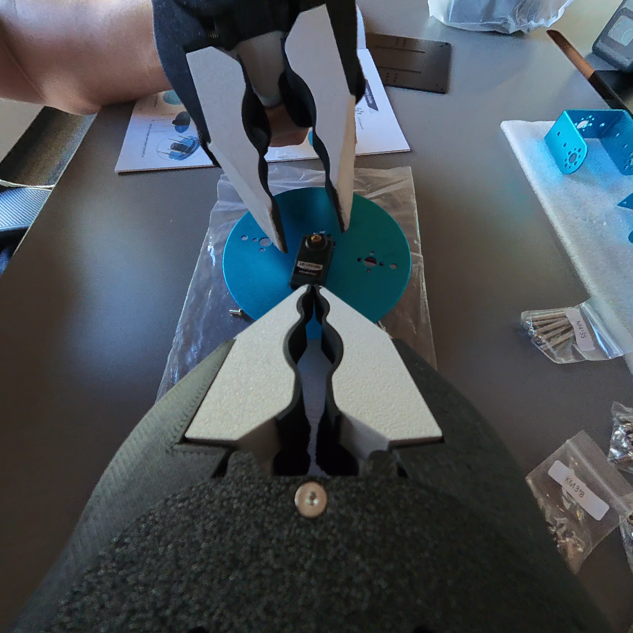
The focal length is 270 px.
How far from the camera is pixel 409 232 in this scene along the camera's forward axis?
0.221 m

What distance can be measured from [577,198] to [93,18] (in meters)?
0.474

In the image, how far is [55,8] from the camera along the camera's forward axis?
0.246 meters

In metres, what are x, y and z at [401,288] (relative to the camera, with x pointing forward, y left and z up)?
(0.161, -0.052, 0.017)

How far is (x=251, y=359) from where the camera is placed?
87 mm

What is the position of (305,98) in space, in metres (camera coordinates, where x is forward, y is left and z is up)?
(0.143, 0.006, 0.117)

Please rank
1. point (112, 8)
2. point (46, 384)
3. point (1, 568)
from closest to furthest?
point (1, 568)
point (46, 384)
point (112, 8)

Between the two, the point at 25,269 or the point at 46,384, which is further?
the point at 25,269

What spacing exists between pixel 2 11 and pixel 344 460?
1.604 feet

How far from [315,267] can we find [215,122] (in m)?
0.089

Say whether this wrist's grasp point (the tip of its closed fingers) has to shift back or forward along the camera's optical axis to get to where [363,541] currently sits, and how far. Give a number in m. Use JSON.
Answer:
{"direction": "back", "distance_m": 0.108}

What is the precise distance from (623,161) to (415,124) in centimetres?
19.4

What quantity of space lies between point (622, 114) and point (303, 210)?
1.056 feet

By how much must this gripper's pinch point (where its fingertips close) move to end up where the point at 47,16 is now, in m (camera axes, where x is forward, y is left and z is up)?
(0.097, 0.251, 0.266)

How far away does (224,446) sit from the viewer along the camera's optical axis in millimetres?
63

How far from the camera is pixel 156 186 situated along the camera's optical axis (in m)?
0.244

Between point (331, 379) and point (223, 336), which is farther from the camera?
point (223, 336)

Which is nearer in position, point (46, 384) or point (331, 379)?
point (331, 379)

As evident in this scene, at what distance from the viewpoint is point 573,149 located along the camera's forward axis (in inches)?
9.43

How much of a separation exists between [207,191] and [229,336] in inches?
5.79

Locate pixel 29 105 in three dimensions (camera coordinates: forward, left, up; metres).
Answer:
(1.466, 1.586, 1.168)

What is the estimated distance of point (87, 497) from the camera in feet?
0.461

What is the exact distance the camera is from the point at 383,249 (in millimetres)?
174

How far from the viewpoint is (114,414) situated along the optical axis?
159 millimetres

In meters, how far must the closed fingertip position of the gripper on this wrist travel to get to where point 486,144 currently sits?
0.270

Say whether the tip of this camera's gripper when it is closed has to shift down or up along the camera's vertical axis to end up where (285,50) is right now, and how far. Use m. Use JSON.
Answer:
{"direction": "up", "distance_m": 0.115}

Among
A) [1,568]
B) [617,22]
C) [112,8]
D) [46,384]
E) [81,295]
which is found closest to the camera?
[1,568]
